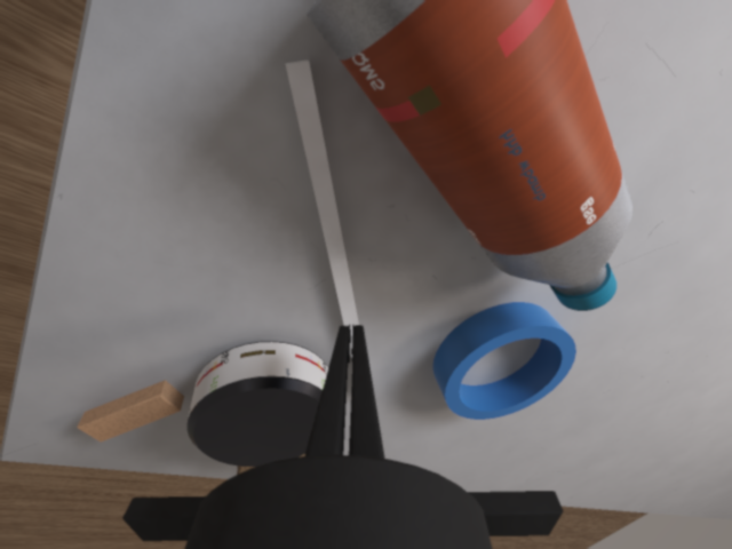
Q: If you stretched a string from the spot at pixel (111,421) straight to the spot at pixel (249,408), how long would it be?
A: 3.5 in
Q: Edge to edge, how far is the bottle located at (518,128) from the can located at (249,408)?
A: 4.6 in
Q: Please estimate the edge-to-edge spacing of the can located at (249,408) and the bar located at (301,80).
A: 0.6 in
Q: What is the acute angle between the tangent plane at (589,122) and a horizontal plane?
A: 31 deg
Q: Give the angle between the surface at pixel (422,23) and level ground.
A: 24 deg
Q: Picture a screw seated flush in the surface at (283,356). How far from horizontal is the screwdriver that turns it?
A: 0 deg
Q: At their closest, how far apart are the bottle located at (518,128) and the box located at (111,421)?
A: 7.6 in
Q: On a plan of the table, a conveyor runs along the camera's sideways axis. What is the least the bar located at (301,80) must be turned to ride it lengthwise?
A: 83 deg
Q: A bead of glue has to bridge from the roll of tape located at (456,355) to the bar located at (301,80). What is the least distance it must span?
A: 1.9 in
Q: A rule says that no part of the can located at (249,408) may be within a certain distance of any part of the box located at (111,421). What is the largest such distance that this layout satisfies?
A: 0.3 in
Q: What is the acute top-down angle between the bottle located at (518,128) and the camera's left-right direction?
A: 50 deg
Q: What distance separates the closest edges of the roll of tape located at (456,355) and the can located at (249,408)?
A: 3.0 in
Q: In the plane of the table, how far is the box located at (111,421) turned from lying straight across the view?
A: 19 deg
